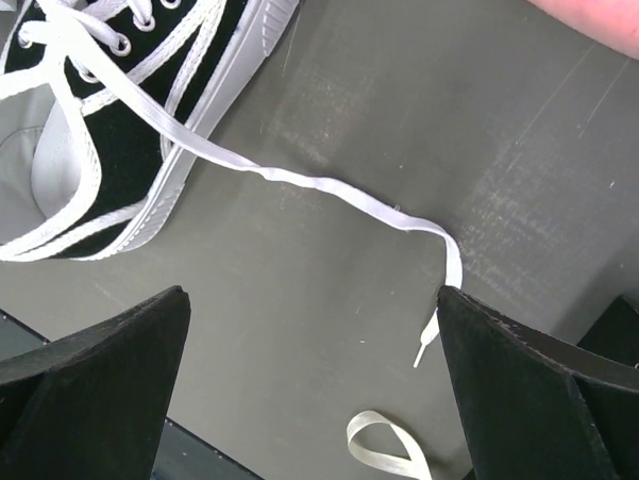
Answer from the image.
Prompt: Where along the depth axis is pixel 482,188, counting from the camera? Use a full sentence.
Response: The estimated depth of pixel 482,188 from the camera is 21 centimeters.

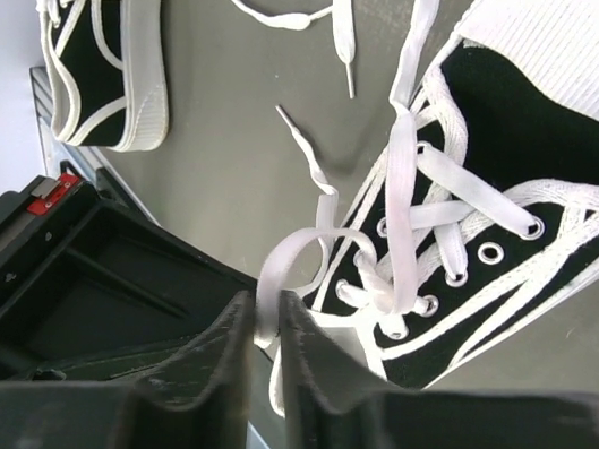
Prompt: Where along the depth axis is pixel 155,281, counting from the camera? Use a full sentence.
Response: The estimated depth of pixel 155,281 from the camera is 16 centimeters.

